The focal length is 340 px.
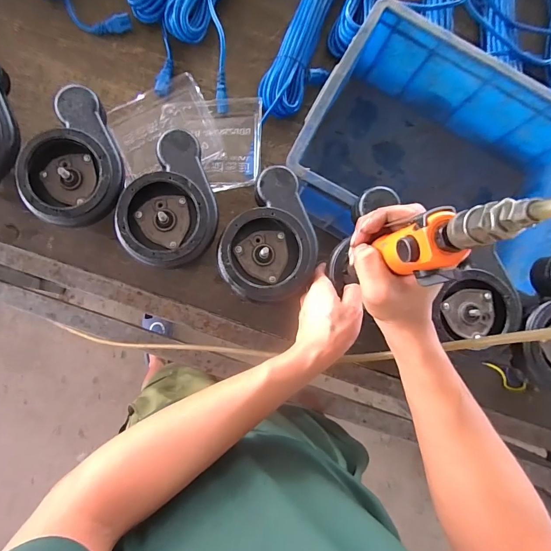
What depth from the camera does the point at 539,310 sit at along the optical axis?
1.550 ft

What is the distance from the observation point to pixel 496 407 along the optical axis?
65.4cm

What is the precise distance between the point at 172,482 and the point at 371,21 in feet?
2.091

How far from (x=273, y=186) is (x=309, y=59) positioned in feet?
1.184

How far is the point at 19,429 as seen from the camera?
1.208 m

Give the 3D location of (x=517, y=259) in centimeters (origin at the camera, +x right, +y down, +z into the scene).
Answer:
(38.7, -2.3, 61.4)

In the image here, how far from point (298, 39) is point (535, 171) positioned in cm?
47.1

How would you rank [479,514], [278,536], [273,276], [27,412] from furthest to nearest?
[27,412] → [273,276] → [479,514] → [278,536]

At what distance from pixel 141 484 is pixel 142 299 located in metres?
0.367

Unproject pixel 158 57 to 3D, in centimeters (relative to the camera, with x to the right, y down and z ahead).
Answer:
(-22.2, -39.9, 63.5)

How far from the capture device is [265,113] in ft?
2.010

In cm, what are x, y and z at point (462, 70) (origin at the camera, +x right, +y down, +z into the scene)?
(28.0, -31.2, 58.4)

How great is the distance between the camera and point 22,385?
1202 mm

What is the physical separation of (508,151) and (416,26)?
0.929 feet

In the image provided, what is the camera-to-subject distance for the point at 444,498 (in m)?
0.325

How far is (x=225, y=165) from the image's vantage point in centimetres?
60.1

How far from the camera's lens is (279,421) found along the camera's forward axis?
448mm

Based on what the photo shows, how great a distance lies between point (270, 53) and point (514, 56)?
0.437 m

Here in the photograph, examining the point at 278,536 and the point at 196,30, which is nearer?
the point at 278,536

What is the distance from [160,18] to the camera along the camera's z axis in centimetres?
63.2

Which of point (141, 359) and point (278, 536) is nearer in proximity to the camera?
point (278, 536)

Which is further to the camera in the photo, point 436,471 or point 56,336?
point 56,336

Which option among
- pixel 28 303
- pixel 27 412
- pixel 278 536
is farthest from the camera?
pixel 27 412
